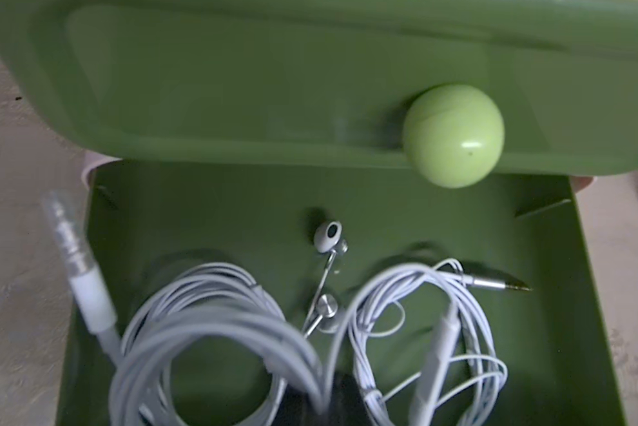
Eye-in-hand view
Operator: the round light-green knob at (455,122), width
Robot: 2.2 centimetres
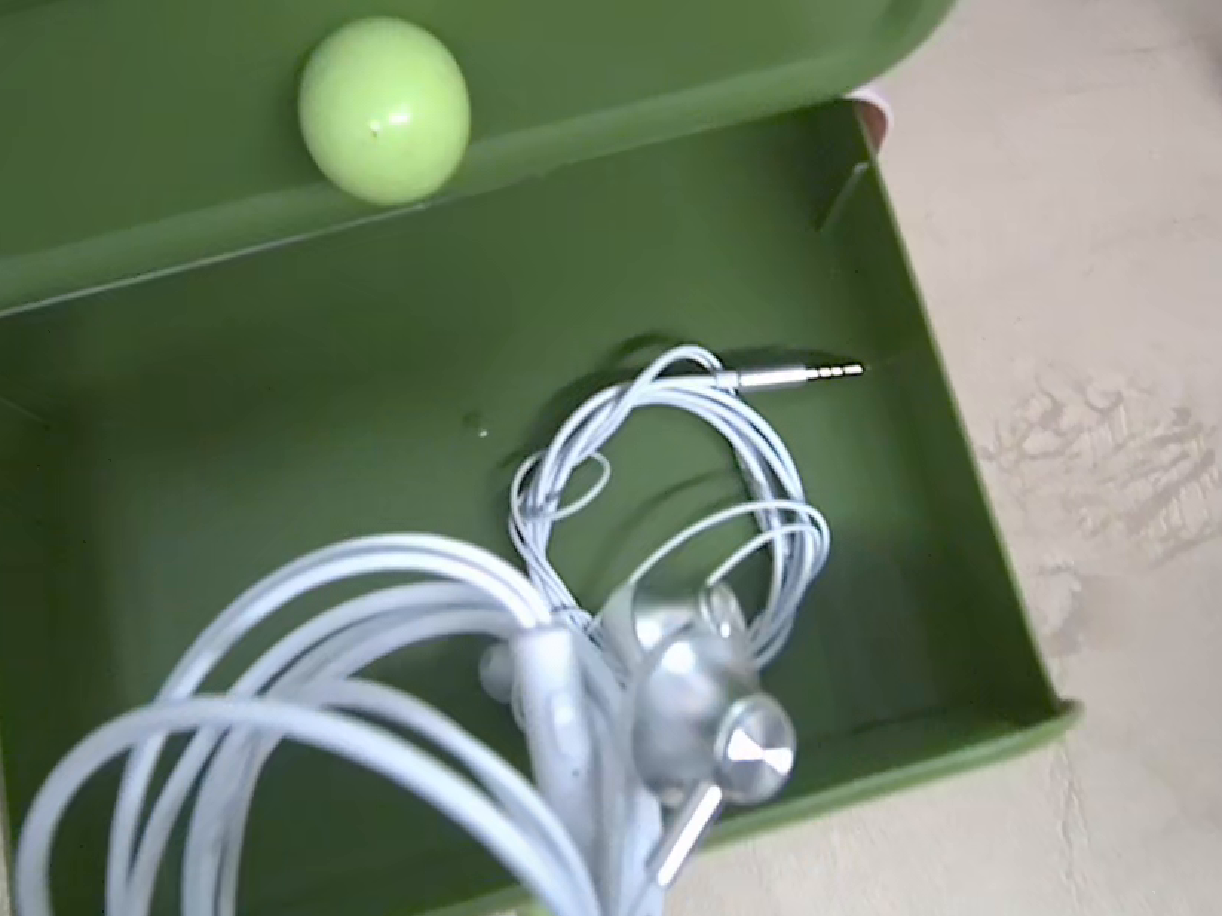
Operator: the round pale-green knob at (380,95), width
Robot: 2.1 centimetres
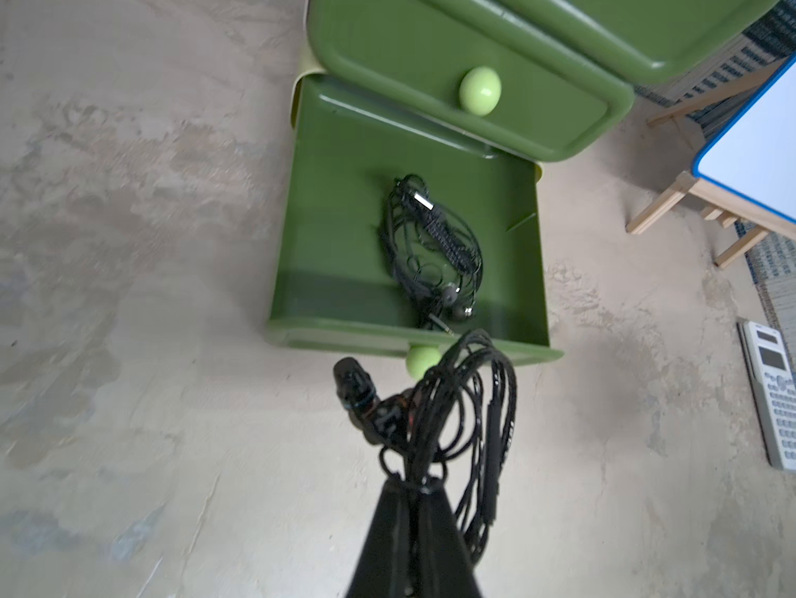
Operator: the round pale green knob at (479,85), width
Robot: 2.2 centimetres
